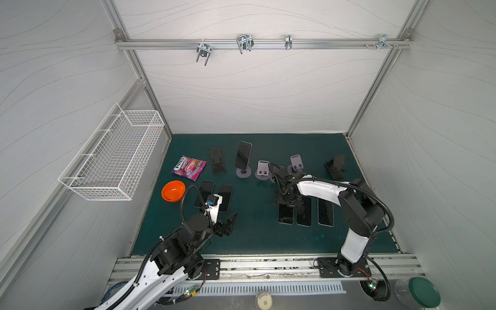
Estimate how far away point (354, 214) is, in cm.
48.5
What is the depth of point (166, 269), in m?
0.506
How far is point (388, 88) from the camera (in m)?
0.941
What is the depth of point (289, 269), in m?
0.766
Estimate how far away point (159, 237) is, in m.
0.576
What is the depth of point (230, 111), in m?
1.141
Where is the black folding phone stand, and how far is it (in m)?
(218, 160), 1.044 m
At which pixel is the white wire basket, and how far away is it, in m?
(117, 155), 0.724 m
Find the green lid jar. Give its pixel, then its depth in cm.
(416, 292), 61.9 cm
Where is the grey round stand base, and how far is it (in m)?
(241, 173), 1.054 m
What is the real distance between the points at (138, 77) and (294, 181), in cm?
89.3
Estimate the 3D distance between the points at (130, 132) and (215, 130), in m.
0.511
